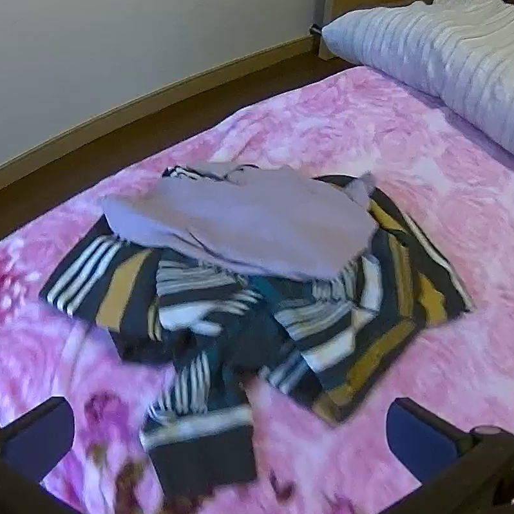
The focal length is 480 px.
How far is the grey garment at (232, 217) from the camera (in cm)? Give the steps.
Real size ≈ 30.7 cm
Edges: (101, 204), (373, 231)
Size in pixels = sqrt((373 - 101)^2 + (231 - 204)^2) = 273 px
Distance = focal length * real size / size in pixels = 480 * 30.7 / 273 = 54.0 cm
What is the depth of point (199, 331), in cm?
44.0
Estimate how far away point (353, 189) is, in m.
0.56
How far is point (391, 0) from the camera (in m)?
1.82
